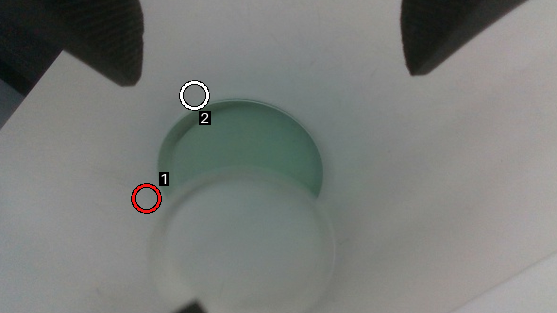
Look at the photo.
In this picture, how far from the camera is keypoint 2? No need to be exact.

45 centimeters

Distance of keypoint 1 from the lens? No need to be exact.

52 centimeters

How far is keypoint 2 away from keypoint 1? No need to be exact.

15 centimeters

